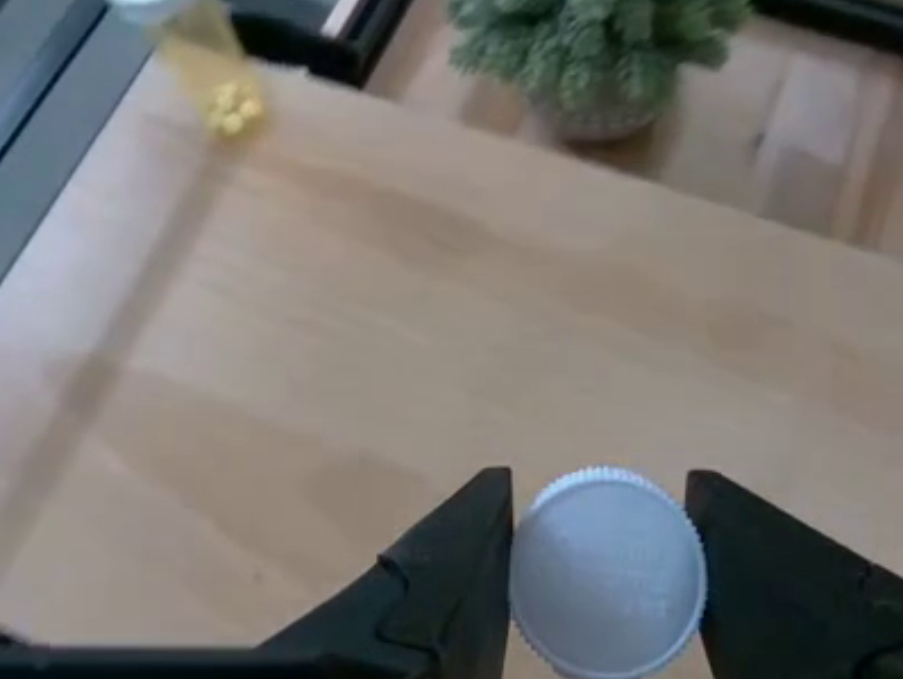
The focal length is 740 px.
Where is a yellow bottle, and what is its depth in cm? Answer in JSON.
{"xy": [184, 30], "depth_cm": 20.7}
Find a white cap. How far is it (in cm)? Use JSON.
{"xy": [609, 562], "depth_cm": 9.2}
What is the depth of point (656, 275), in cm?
23.0
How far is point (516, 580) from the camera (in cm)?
9.2
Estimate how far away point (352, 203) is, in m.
0.239
